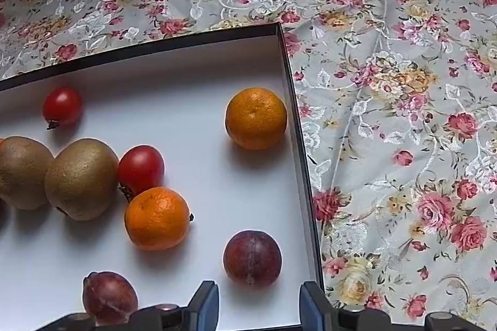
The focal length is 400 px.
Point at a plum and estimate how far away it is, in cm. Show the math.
Position in the image: (253, 256)
Opposite edges: (223, 258), (281, 258)
Size in the image = 281 - 223 = 58 px
Actual size ≈ 3.4 cm
Distance = focal length × actual size / size in the image = 400 × 3.4 / 58 = 23.4 cm
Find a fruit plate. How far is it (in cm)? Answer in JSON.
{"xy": [163, 94], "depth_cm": 30.2}
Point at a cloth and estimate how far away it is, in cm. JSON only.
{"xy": [484, 183], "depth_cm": 25.8}
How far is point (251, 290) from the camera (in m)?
0.249
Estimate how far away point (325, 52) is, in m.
0.306
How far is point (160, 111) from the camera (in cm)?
29.7
